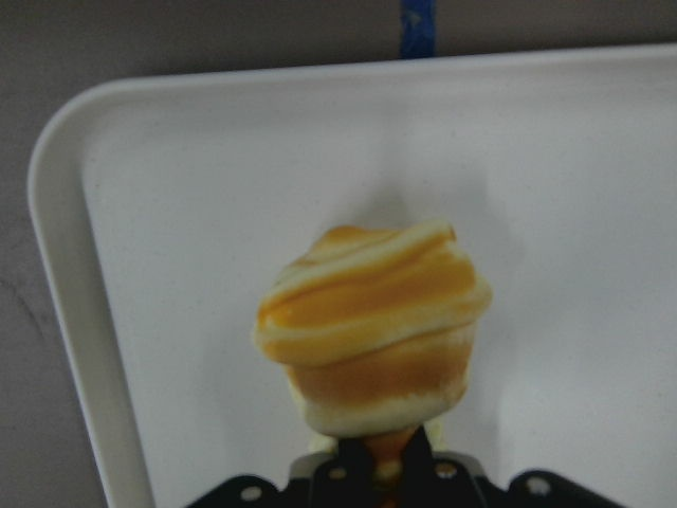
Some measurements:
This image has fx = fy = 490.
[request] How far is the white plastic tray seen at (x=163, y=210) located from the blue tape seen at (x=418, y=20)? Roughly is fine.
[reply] about 93 mm
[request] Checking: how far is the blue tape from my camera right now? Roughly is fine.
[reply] about 137 mm
